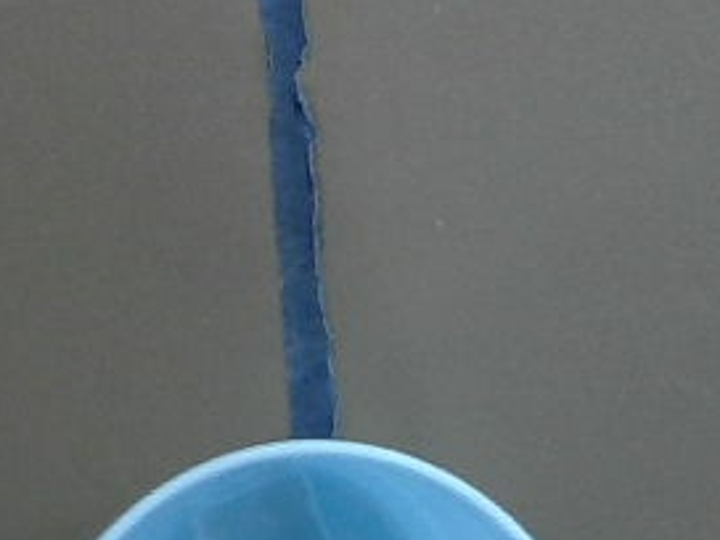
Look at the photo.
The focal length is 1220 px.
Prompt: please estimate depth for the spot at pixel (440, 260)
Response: 25.2 cm

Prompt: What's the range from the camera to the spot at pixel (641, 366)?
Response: 25.5 cm

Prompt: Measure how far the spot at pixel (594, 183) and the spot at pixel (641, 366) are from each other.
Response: 3.8 cm

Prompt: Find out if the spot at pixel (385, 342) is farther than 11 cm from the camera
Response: Yes

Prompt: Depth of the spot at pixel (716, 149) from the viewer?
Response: 25.8 cm

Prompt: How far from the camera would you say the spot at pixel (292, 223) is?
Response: 24.9 cm

